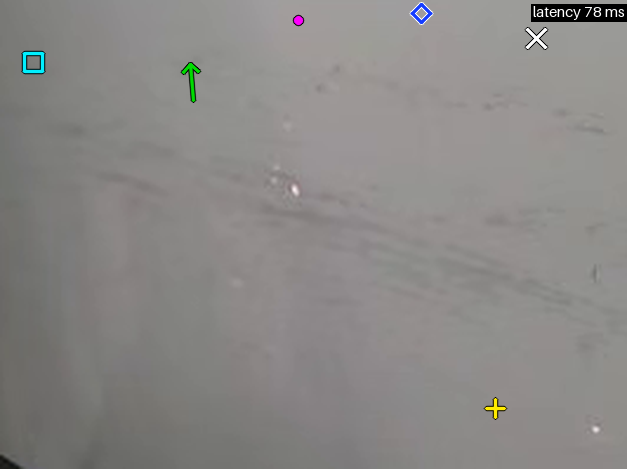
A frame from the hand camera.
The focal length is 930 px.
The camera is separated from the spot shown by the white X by sixty-seven centimetres.
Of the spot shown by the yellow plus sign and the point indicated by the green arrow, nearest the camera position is the spot shown by the yellow plus sign.
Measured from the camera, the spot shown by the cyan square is one hundred twelve centimetres away.
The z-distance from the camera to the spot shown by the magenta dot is eighty-three centimetres.
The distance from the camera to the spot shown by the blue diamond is seventy-four centimetres.
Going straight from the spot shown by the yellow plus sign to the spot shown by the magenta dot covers thirty-seven centimetres.
